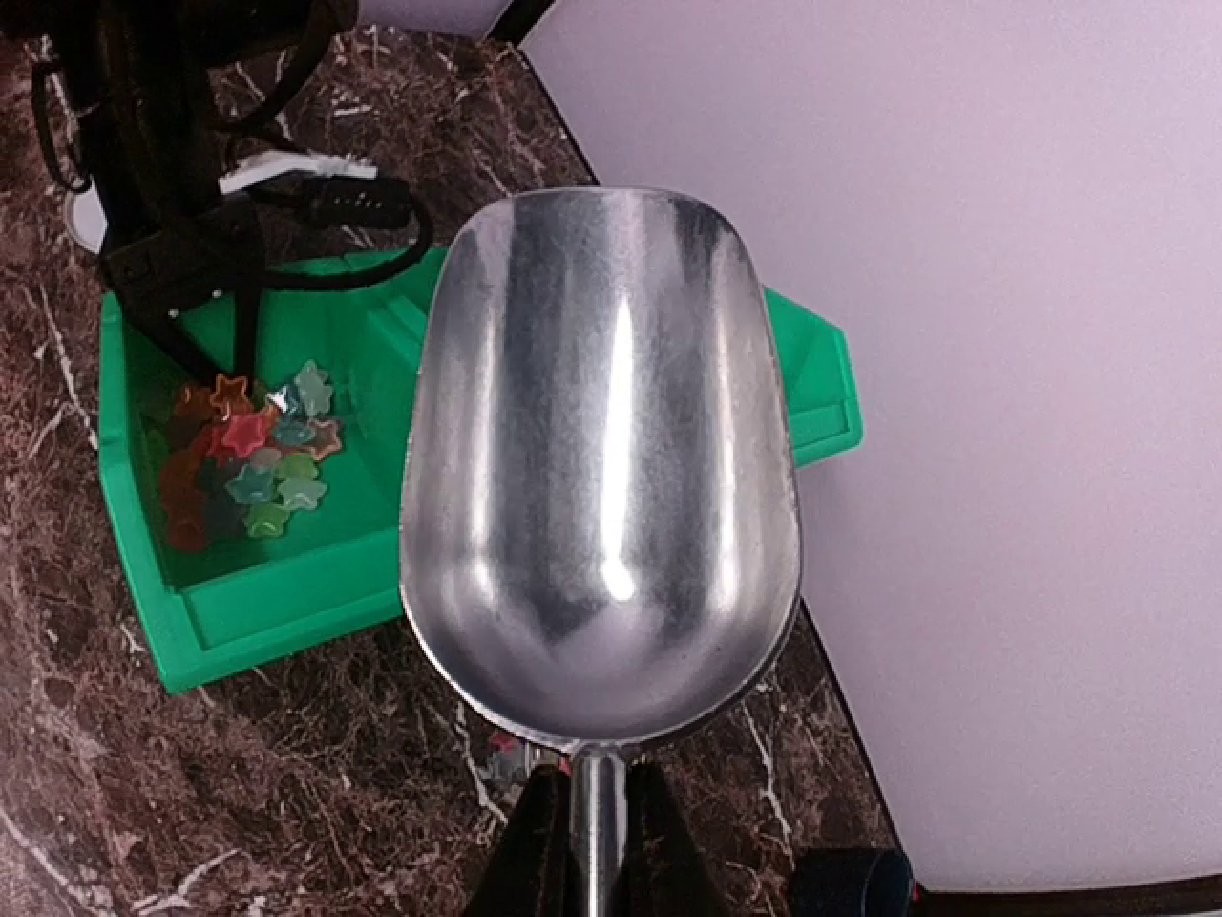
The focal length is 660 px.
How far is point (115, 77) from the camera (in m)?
0.170
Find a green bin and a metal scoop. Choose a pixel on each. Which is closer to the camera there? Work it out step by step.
Green bin: at (235, 606), depth ≈ 17.3 cm
Metal scoop: at (600, 539), depth ≈ 8.5 cm
Comparison: 8.5 < 17.3
Answer: metal scoop
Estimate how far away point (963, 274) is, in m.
0.460
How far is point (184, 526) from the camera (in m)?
0.239
